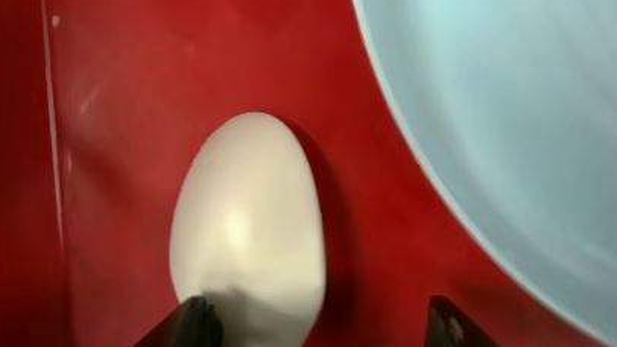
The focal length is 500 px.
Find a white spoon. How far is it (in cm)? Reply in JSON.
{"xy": [249, 238], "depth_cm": 9.2}
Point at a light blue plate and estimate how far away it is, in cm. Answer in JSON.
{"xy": [596, 70], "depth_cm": 10.5}
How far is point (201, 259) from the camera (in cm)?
9.5
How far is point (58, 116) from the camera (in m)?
0.106
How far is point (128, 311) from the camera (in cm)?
10.8
